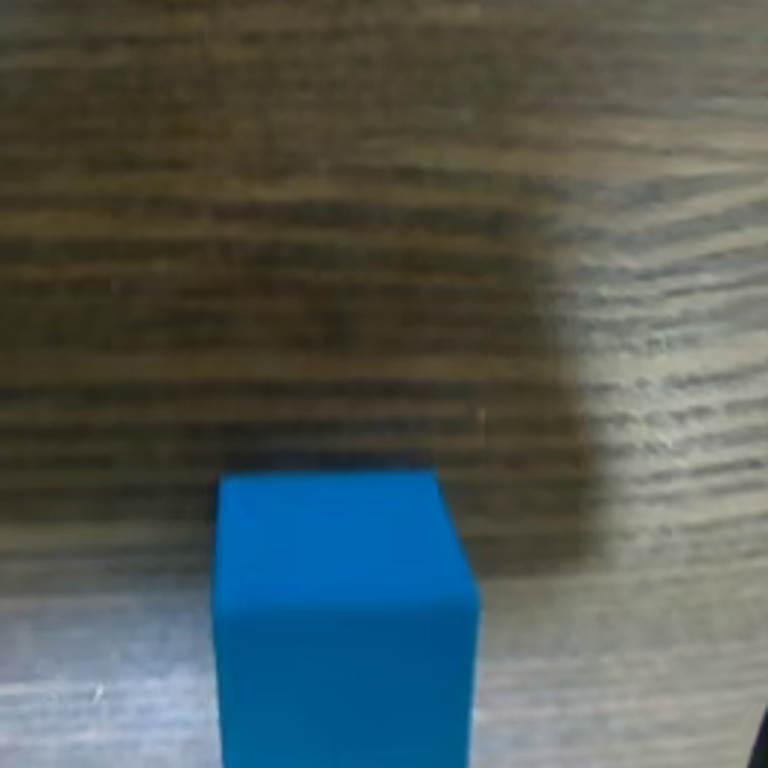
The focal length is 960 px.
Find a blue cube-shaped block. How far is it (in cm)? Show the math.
Pixel: (346, 594)
Endpoints: (214, 637), (477, 631)
Size in the image = √((477 − 214)² + (637 − 631)²) = 263 px
Physical size ≈ 2.5 cm
Distance from the camera = focal length × physical size / size in the image = 960 × 2.5 / 263 = 9.1 cm
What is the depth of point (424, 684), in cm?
9.4
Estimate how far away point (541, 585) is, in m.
0.121
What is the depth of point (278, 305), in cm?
10.5
